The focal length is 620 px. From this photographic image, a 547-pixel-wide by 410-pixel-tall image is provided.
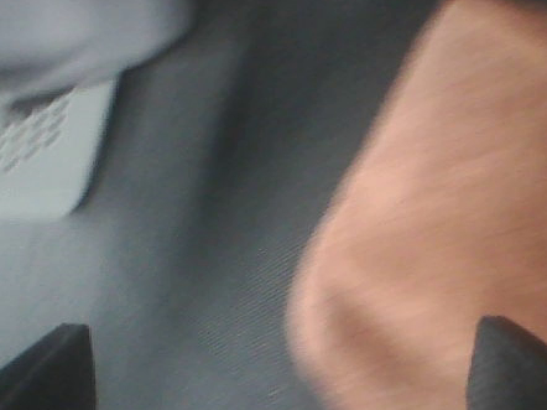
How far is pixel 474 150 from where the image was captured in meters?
0.192

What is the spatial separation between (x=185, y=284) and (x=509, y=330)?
8.56 inches

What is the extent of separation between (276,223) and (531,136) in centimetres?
11.1

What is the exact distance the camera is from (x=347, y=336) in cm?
22.5

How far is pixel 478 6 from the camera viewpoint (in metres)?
0.194

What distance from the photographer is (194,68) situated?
312mm

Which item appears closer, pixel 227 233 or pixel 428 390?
pixel 428 390

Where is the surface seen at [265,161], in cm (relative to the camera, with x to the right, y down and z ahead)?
(-0.3, -1.9, 26.5)

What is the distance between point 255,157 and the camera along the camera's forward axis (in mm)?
271

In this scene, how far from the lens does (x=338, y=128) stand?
0.234 m

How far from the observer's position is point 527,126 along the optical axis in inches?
7.07

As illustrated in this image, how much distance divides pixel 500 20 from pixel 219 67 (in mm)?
144

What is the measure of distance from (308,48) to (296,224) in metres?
0.071

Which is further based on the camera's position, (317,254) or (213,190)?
(213,190)

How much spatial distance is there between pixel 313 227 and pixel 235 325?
0.065 metres

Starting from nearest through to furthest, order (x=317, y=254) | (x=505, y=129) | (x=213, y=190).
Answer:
(x=505, y=129), (x=317, y=254), (x=213, y=190)

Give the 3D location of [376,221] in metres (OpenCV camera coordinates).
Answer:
(0.036, 0.006, 0.217)

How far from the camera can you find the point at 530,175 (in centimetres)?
17.8

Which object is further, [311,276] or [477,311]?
[311,276]

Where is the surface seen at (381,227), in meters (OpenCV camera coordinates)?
(0.038, 0.008, 0.216)

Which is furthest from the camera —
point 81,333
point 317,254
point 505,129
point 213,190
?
point 213,190

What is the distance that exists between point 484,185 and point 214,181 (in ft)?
0.458

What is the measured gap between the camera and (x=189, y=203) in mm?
309
